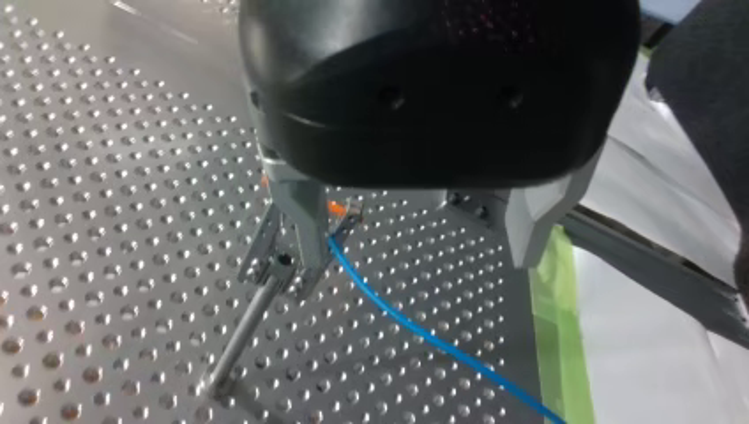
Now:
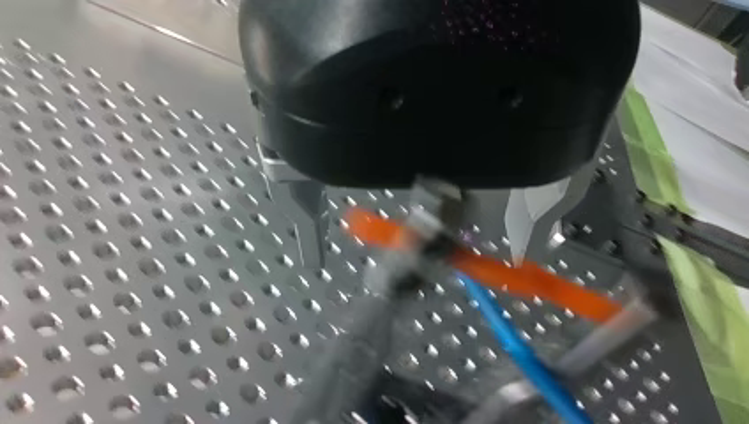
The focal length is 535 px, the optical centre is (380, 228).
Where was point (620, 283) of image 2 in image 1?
[483, 236]
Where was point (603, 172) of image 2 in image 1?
hidden
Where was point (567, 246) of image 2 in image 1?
[448, 209]
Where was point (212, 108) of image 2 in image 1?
[195, 92]
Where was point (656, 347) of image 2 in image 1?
[500, 281]
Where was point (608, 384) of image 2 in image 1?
[457, 300]
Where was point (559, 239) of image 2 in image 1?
[444, 204]
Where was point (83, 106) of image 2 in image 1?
[103, 87]
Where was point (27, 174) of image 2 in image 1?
[70, 135]
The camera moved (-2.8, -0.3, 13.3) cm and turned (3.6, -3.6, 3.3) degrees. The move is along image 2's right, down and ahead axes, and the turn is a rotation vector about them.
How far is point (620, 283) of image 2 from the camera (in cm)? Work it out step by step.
Match in image 1: (483, 236)
Lens distortion: small
With the camera's turn undone = (483, 236) rotated by (-3.6, 3.6, -3.3) degrees = (520, 263)
Disparity in x = 520 − 620 = -100 px
Pixels from centre = 520 − 380 = 140 px
Depth = (focal length × move right − pixels from centre × move ahead) / disparity = (535 × (-2.8) − 140 × 13.3) / (-100) = (-1498 − 1862) / (-100) = -3360 / (-100) = 33.6 cm
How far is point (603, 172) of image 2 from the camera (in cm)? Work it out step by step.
Match in image 1: hidden, so can't triangulate
Estimated depth ≈ 43.2 cm
